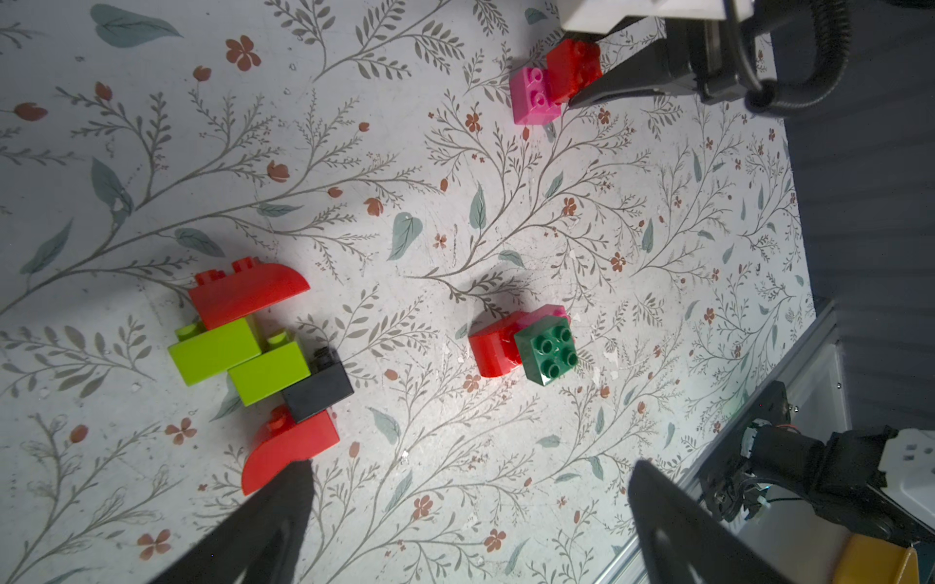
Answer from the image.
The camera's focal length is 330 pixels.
am i left of the pink brick at (537, 110)
Answer yes or no.
Answer:
Yes.
am i left of the dark green brick at (543, 341)
Answer yes or no.
Answer:
Yes.
how much further does the gripper need to advance to be level with the pink brick at (537, 110)
(in m)
Answer:
0.213 metres.
How much further along its pointing direction must the tool tip go to reach the level of the dark green brick at (543, 341)? (in m)
Answer:
0.103 metres.
